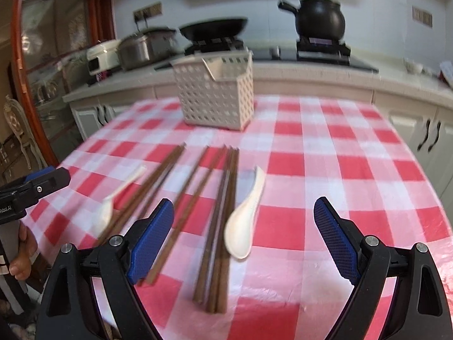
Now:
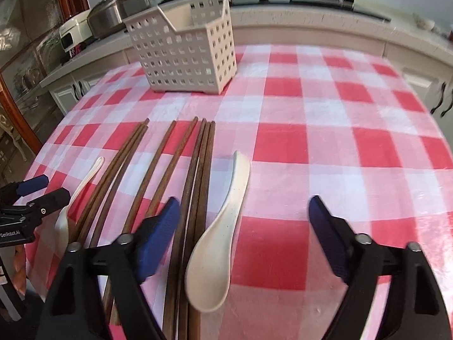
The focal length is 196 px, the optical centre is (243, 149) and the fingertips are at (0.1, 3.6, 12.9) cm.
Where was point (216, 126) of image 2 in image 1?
[240, 152]
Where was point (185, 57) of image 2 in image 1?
[218, 100]
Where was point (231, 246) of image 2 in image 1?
[253, 221]
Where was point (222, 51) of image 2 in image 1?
[245, 98]
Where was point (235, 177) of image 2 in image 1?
[256, 181]
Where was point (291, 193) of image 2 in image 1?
[293, 192]
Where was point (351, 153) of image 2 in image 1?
[335, 170]
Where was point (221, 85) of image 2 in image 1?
[243, 125]
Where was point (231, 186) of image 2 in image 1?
[253, 186]
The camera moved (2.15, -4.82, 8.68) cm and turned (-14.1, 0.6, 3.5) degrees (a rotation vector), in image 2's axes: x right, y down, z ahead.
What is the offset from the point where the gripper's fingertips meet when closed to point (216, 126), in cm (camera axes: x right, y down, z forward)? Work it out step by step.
In image 1: (240, 152)
Lens distortion: small
Without the rotation = (240, 152) rotated by (14.1, -0.6, -3.5) degrees = (237, 103)
Disparity in y = 103 - 126 = -23 px
Pixels from centre = 103 - 149 = -46 px
Depth = (focal length × move down - pixels from centre × move ahead) / disparity = (196 × (-4.82) - (-46) × 8.68) / (-23) = (-944.72 - (-399.28)) / (-23) = -545.44 / (-23) = 23.7 cm
Right of the camera = (x - centre x) × depth / focal length = (216 - 243) × 23.7 / 196 = -3.3 cm
Down from the camera = (y - centre y) × depth / focal length = (126 - 149) × 23.7 / 196 = -2.8 cm
Offset = (right, down, depth) - fingertips = (-3.3, -2.8, 23.7) - (0.1, 3.6, 12.9) = (-3.4, -6.4, 10.8) cm
Between the fingers? no
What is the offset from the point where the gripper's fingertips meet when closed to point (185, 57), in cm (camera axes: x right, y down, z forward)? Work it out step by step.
In image 1: (218, 100)
Lens distortion: too large to triangulate
Depth ≈ 24.3 cm
Right of the camera ≈ -8.2 cm
Down from the camera ≈ -13.0 cm
Offset = (right, down, depth) - fingertips = (-8.2, -13.0, 24.3) - (0.1, 3.6, 12.9) = (-8.3, -16.6, 11.4) cm
Between the fingers? no
